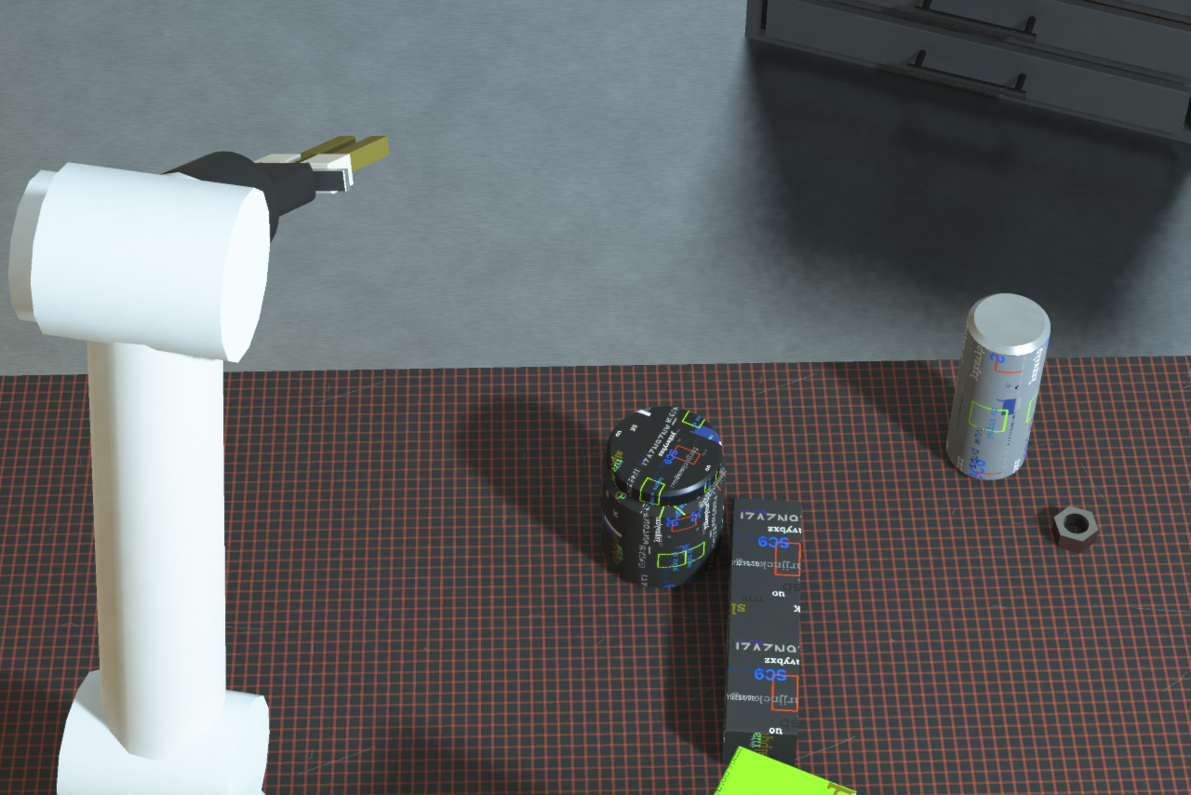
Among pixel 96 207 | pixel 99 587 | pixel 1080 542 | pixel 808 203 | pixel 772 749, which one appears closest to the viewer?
pixel 96 207

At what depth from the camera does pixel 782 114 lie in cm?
300.5

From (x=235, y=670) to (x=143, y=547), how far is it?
320mm

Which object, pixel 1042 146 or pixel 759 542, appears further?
pixel 1042 146

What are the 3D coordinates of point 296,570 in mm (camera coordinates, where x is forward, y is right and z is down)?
(1759, -194, 112)

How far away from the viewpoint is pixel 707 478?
168.4 centimetres

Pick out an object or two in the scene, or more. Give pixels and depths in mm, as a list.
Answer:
- nut (1076, 520): 1781 mm
- can (997, 385): 1733 mm

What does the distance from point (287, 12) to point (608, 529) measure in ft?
4.977

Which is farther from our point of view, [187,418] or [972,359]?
[972,359]

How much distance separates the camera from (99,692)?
1496mm

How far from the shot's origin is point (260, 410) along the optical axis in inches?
72.68

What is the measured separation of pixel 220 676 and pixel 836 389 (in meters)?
0.556

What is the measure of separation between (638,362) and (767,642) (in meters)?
1.109

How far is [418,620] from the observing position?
1.734 meters

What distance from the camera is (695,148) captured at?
9.742 feet

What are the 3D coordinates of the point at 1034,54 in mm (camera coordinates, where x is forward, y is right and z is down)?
(2951, 476, -372)

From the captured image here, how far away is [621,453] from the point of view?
5.562ft

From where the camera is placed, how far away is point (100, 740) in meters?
1.480
